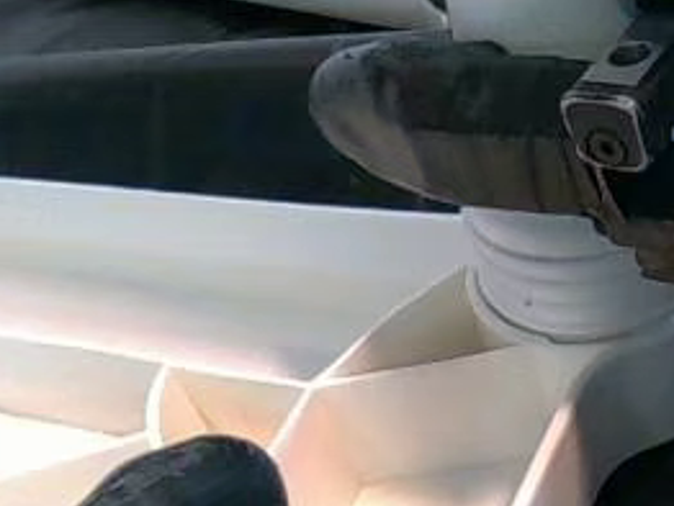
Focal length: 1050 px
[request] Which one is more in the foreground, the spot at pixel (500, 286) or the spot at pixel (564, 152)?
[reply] spot at pixel (564, 152)
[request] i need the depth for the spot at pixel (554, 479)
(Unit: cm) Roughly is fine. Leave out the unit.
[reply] 17
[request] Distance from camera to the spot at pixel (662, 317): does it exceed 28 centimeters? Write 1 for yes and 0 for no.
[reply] 0
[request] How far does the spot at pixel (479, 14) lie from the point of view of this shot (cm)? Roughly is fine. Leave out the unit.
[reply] 16
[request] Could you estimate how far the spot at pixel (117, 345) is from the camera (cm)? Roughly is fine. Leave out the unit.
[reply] 25
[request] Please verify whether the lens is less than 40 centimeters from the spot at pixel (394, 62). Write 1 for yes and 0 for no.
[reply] 1
